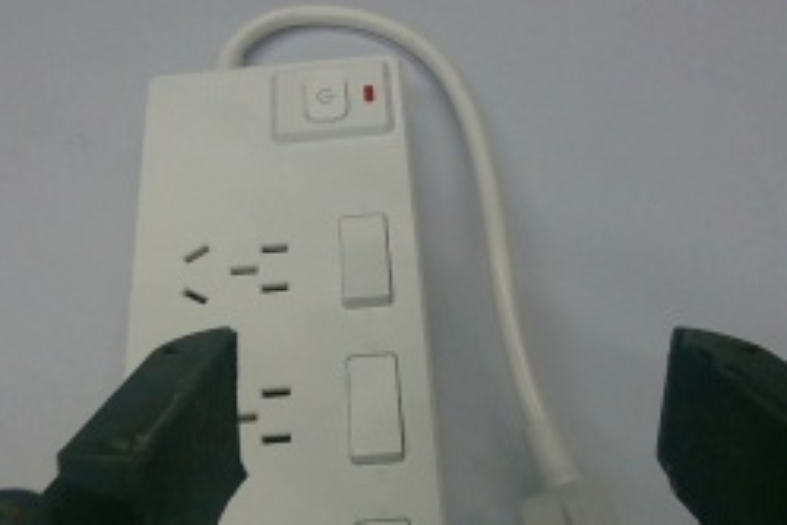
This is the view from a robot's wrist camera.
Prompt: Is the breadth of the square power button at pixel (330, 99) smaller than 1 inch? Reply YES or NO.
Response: NO.

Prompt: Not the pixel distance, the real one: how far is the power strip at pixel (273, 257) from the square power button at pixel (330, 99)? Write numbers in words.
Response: Two inches.

